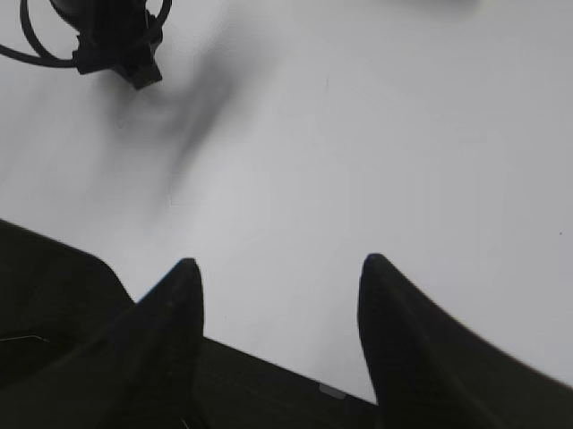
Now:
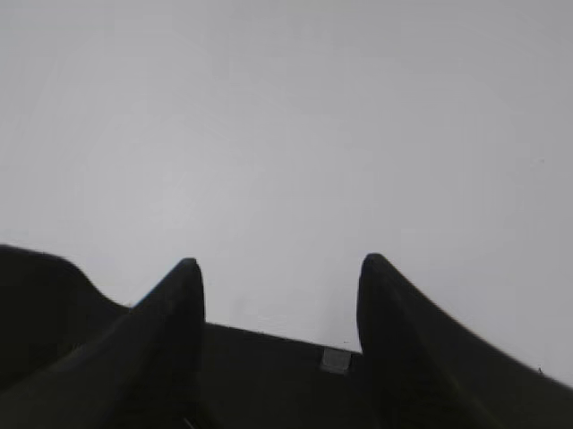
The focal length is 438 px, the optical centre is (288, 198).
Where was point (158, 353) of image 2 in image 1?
on the gripper
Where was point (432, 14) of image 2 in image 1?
[495, 73]
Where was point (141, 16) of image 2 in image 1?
[209, 33]
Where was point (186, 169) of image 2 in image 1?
[229, 191]
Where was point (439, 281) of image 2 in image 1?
hidden
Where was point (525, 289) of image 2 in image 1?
[548, 369]
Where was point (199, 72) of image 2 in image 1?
[256, 97]
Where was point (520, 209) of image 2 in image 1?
[555, 286]
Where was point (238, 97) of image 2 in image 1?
[290, 127]
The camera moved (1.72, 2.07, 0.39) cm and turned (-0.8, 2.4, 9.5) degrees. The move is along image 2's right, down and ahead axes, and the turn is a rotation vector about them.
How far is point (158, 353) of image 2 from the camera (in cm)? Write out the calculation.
Same point in image 1: it moves with the camera, so can't triangulate
Depth ~ 8.1 cm
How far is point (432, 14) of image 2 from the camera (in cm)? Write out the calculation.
Same point in image 1: (495, 73)
Lens distortion: small
Corrected for the turn = (495, 73) rotated by (0.8, -2.4, -9.5) degrees = (450, 38)
Shift in y = 38 - 14 = 24 px
Pixels from centre = 38 - 198 = -160 px
Depth = (focal length * move down - pixels from centre * move ahead) / shift = (438 * 2.07 - (-160) * 0.39) / 24 = (906.66 - (-62.4)) / 24 = 969.06 / 24 = 40.4 cm
